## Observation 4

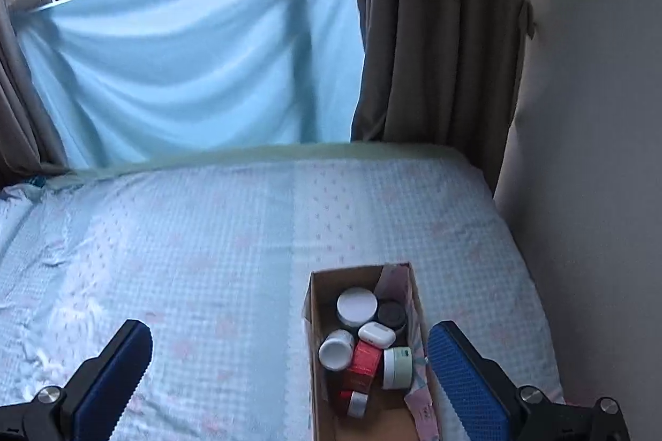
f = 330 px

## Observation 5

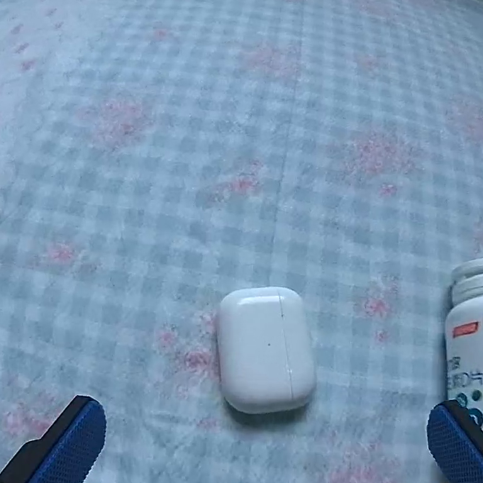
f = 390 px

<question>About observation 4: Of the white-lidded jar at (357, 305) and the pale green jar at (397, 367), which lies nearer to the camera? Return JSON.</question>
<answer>{"answer": "pale green jar"}</answer>
